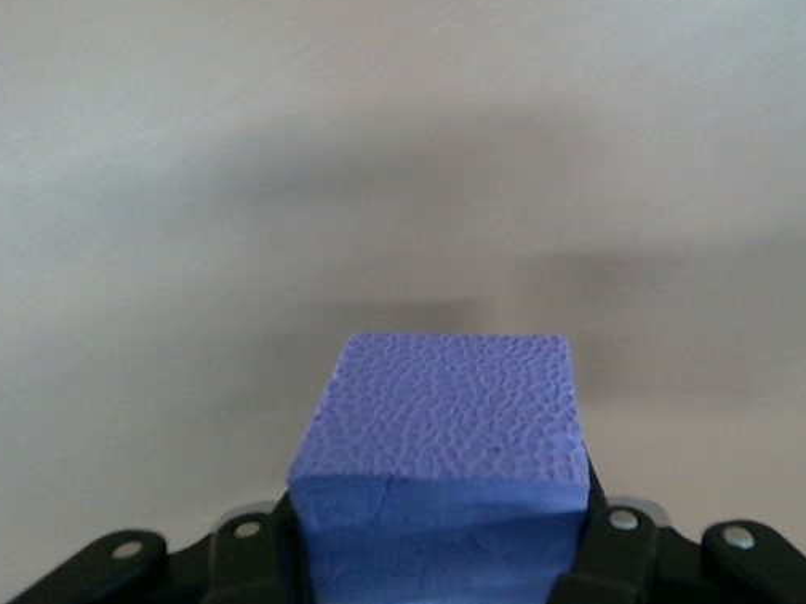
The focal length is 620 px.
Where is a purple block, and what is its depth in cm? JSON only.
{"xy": [442, 467], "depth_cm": 12.5}
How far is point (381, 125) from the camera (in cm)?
22.3
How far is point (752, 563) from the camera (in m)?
0.099
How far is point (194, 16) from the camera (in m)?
0.218
